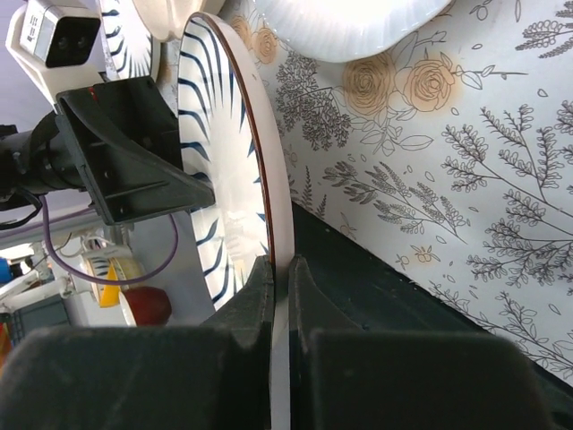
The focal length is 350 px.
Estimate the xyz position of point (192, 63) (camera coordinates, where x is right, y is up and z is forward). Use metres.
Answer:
(-0.054, 0.089, 0.201)

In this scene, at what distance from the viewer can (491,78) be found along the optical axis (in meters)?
0.16

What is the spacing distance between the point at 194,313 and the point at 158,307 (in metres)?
0.14

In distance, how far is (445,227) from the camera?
0.645ft

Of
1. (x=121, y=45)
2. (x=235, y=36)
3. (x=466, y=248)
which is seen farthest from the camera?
(x=121, y=45)

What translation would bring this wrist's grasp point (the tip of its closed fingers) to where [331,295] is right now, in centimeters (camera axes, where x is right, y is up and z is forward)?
(3.9, -4.5, 14.6)

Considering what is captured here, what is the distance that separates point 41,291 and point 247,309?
59.98 inches

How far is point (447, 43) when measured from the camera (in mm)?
170

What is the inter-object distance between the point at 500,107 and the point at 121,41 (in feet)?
1.79

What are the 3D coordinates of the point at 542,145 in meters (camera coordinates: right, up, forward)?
(0.110, 0.032, 0.150)

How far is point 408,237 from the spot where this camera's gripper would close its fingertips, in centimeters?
10.4

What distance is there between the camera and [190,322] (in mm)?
653

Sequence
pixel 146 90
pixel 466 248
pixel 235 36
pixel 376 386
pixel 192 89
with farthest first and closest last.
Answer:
1. pixel 146 90
2. pixel 192 89
3. pixel 466 248
4. pixel 235 36
5. pixel 376 386

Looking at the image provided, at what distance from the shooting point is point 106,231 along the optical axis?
953 mm

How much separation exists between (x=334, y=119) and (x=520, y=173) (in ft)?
0.39

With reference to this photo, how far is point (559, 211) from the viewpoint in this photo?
152mm

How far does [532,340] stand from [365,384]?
0.19m

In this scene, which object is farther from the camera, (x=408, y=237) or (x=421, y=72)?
(x=408, y=237)

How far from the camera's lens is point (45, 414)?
0.03m

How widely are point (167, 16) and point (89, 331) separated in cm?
37.2

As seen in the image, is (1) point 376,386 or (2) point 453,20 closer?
(1) point 376,386

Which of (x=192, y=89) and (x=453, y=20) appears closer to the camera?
(x=453, y=20)

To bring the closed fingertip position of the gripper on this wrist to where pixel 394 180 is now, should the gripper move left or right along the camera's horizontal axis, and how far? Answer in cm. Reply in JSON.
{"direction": "right", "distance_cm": 6.7}

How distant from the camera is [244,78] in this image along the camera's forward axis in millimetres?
133

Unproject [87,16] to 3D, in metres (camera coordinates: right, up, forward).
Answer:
(-0.144, 0.145, 0.250)

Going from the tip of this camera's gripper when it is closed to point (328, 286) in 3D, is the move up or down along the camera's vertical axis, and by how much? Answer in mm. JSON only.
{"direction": "down", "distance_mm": 37}

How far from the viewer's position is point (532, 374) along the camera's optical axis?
3.2cm
